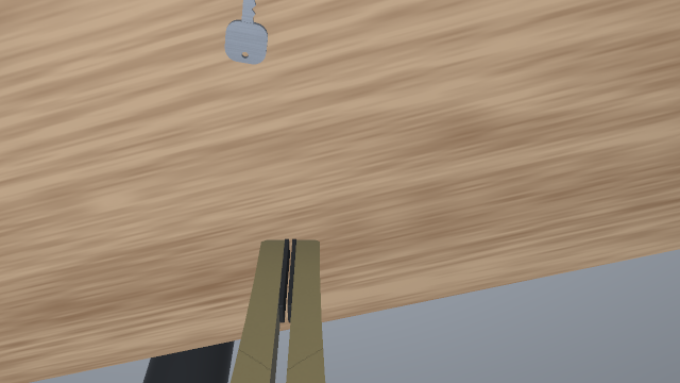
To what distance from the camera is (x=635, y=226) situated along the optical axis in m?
0.39

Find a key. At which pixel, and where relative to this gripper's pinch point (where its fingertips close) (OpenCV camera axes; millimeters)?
(247,37), offset (-40, -106, 143)

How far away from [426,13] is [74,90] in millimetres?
220

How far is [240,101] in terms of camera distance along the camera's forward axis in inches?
12.49

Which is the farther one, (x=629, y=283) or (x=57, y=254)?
(x=629, y=283)

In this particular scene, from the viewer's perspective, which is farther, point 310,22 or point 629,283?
point 629,283

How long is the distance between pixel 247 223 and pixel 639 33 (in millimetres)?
290

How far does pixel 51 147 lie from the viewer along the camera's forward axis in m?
0.33

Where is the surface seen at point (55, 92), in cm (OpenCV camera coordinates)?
(-17.7, -6.2, 30.8)

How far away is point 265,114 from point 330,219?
0.324 ft

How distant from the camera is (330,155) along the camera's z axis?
0.34 m

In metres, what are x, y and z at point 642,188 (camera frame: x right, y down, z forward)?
(0.227, -0.002, 0.373)

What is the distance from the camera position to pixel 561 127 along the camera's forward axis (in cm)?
33.9

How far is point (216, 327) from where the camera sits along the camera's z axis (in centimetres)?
44.1

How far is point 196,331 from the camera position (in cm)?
44.4

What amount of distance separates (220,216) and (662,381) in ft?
7.41

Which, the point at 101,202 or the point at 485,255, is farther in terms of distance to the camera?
the point at 485,255

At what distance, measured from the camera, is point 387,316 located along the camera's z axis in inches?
66.46
